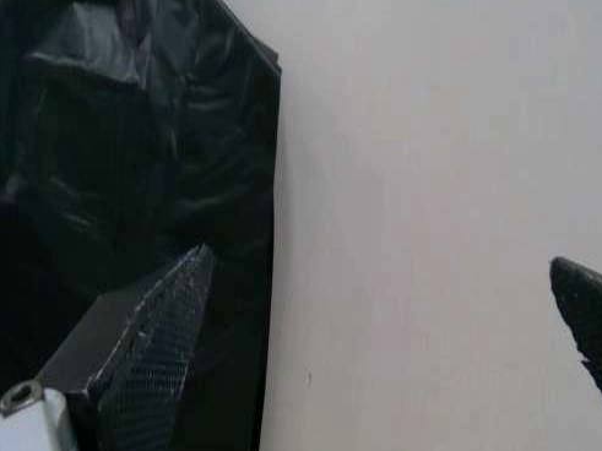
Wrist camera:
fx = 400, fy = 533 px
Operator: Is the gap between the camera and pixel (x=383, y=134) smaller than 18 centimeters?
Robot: no
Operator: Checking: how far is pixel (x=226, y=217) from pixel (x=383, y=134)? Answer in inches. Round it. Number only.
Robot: 7
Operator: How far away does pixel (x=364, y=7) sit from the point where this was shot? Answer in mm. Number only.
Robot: 428
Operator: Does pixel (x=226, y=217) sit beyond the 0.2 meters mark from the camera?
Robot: yes
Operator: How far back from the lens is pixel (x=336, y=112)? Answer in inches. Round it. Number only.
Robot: 17
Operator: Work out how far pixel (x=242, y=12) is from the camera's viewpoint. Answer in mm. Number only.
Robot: 443
